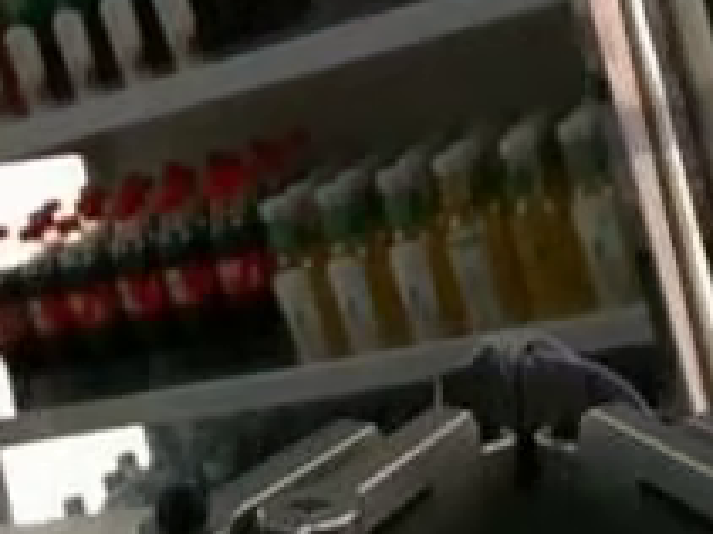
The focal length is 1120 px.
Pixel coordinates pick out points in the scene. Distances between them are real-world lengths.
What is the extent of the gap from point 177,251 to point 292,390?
0.697 ft

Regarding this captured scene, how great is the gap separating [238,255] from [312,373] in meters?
0.161

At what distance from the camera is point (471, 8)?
3.658ft

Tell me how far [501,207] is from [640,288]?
0.173 meters

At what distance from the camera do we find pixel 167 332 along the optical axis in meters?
1.382

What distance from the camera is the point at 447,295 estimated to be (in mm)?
1216

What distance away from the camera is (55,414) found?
144.0cm

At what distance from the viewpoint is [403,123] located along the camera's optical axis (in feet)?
4.949

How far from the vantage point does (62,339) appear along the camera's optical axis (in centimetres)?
143.7

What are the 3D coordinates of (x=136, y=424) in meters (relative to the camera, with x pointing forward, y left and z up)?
(1.410, 0.257, -0.184)

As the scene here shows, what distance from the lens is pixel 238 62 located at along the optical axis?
48.83 inches

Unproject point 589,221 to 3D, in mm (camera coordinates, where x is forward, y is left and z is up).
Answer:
(1126, -239, 46)

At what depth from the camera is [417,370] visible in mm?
1220

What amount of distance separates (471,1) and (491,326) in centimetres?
34.2

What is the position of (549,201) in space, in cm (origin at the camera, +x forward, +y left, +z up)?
(115.2, -20.2, 6.9)

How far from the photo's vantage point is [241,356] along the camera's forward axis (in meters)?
1.347
